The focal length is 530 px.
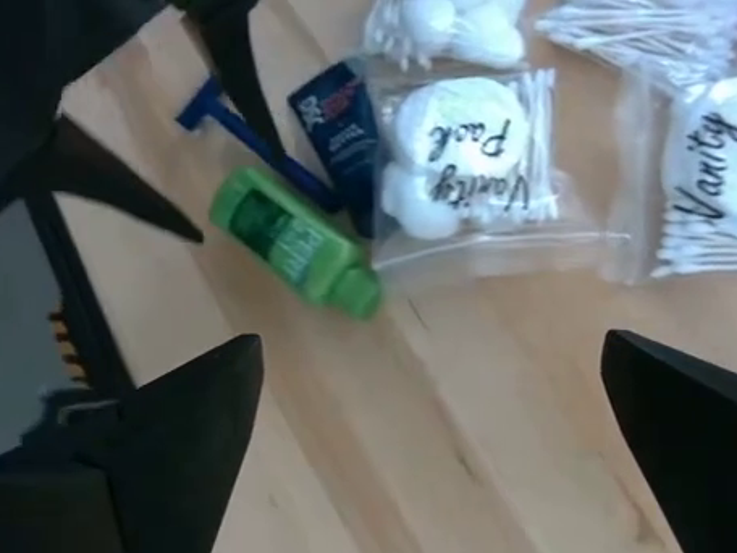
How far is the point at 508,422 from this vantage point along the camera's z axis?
0.232 meters

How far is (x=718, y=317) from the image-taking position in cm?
21.4

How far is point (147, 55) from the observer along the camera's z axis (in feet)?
1.096

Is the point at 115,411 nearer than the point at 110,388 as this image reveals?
Yes

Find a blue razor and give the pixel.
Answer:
(244, 130)

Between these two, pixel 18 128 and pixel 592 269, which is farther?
pixel 592 269

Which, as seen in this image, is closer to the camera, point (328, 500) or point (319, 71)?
point (328, 500)

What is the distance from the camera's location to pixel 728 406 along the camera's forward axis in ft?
0.246

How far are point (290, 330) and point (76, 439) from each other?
207 millimetres

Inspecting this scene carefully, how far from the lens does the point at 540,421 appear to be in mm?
228

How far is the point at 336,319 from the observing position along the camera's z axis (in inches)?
10.45

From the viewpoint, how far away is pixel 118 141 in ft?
1.079

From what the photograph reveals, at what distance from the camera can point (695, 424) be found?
0.270ft

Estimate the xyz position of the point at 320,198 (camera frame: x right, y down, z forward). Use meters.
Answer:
(-0.024, -0.040, 0.272)

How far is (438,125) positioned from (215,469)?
18.4cm

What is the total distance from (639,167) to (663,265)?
0.045m

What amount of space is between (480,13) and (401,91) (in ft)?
0.174

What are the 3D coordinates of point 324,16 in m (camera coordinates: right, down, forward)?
(-0.025, -0.148, 0.300)
